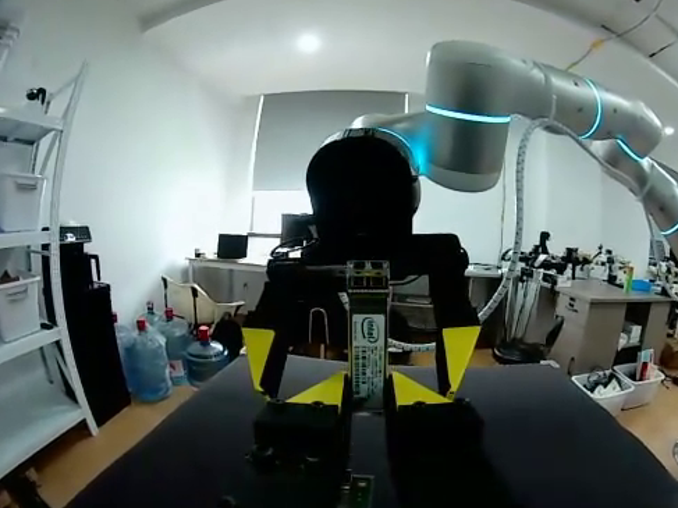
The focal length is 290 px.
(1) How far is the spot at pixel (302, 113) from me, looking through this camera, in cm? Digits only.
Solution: 292.6
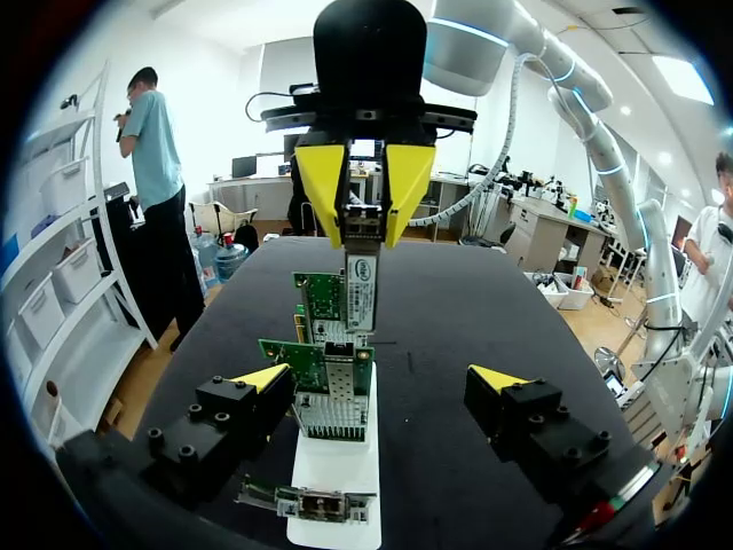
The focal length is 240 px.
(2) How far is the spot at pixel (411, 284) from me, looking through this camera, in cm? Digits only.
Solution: 46.6
